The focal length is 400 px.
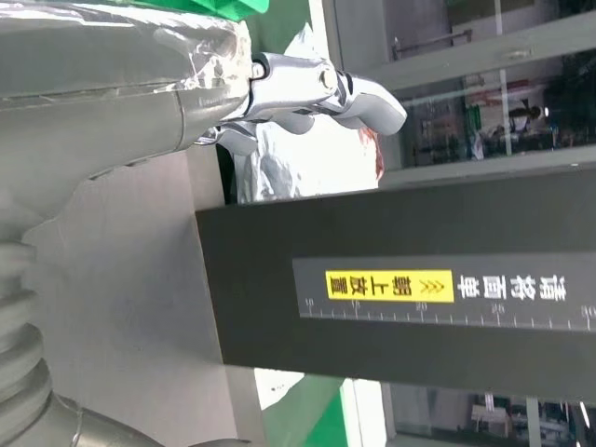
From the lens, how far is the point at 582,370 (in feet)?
0.753

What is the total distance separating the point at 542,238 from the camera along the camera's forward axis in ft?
0.747

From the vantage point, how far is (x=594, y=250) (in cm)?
21.7

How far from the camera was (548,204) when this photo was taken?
22.3 centimetres

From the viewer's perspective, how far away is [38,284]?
8.89 inches
